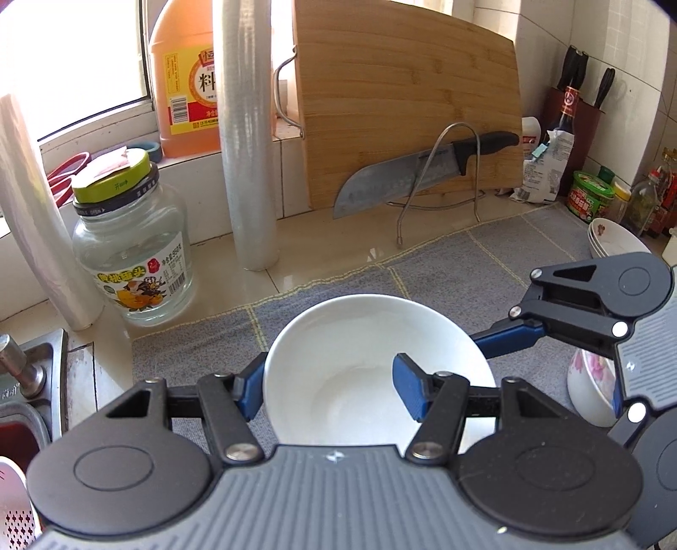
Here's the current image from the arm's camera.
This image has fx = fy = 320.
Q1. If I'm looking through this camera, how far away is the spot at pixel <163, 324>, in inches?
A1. 10.5 inches

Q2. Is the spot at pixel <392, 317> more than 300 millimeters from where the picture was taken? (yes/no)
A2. no

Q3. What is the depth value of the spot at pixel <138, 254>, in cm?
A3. 21.4 centimeters

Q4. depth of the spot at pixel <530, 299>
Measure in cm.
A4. 14.0 centimeters

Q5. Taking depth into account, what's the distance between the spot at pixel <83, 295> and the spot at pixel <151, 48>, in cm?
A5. 26.0 centimeters

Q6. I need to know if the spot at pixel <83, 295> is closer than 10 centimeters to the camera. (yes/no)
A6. no

